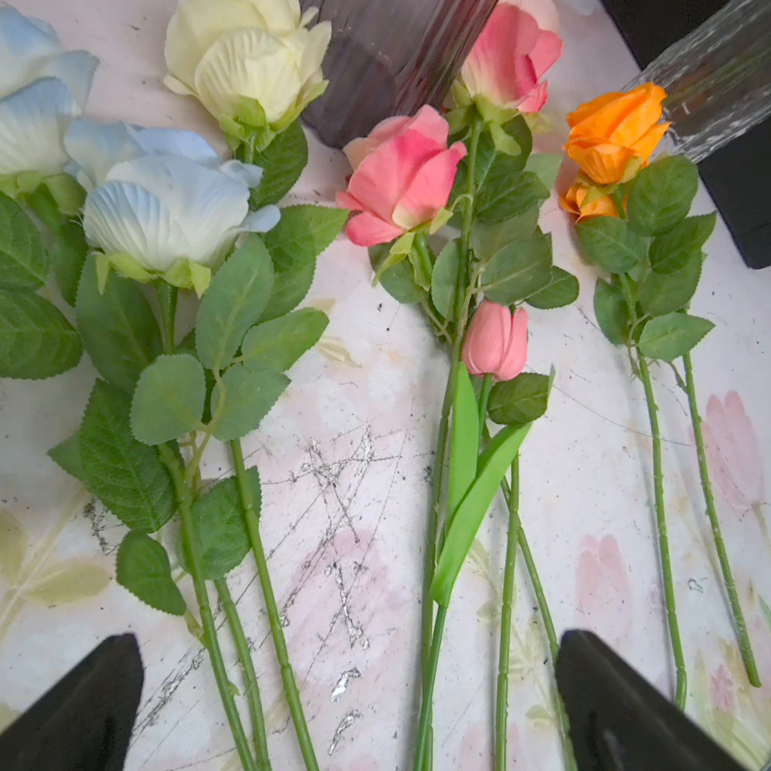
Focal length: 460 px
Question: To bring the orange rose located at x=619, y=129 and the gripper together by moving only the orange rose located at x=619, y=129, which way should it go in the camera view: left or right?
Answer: Left.

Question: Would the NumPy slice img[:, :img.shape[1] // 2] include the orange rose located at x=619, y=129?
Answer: No.

